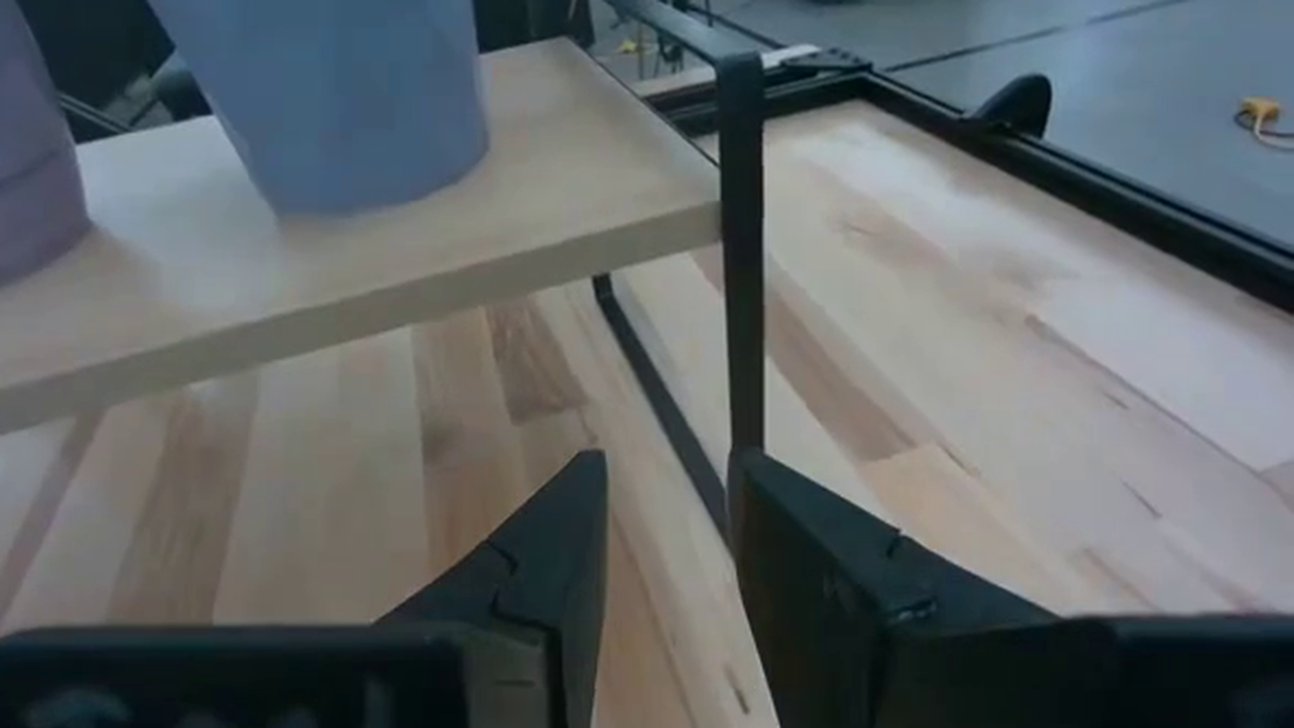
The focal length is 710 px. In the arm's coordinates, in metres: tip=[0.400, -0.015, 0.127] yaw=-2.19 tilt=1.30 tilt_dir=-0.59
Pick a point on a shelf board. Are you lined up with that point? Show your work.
Shelf board: at (208, 286)
Where the gripper would land if lowered vertically: below the picture
Gap right in the picture ≈ -0.110 m
Gap up in the picture ≈ 0.077 m
Picture right, in the arm's axes = (cos(yaw), sin(yaw)) = (cos(-2.19), sin(-2.19)) = (-0.580, -0.814)
Picture up, in the arm's axes = (-sin(yaw), cos(yaw)) = (0.814, -0.580)
Move = gap right · picture right + gap up · picture up = -0.110 · (-0.580, -0.814) + 0.077 · (0.814, -0.580) = (0.126, 0.045) m
Target = tip + move = (0.400, -0.015) + (0.126, 0.045) = (0.526, 0.030) m
Distance to move = √(0.126² + 0.045²) = 0.134 m
Lined up (within 0.02 m)? 0.134 ≥ 0.02, so no
